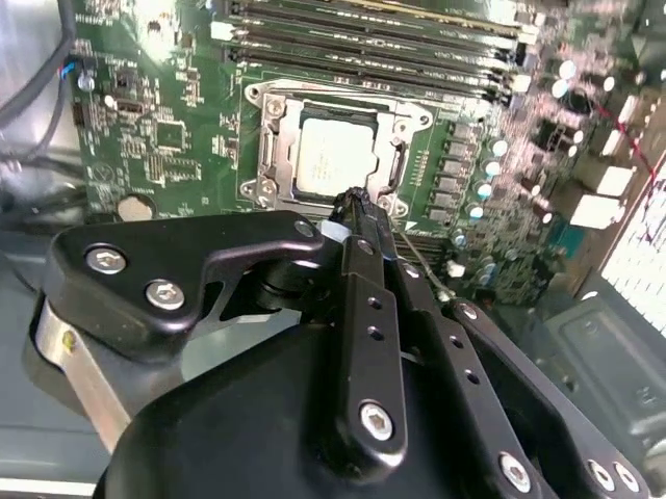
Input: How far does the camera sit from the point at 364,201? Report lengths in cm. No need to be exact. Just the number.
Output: 17
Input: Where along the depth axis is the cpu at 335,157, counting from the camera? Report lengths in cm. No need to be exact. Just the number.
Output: 23
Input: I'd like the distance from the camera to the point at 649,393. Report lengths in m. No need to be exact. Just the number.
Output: 0.18
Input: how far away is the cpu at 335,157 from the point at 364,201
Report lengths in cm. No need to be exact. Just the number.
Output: 7
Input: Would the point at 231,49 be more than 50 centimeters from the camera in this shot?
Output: no
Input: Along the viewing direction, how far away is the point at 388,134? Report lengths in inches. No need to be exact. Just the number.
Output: 9
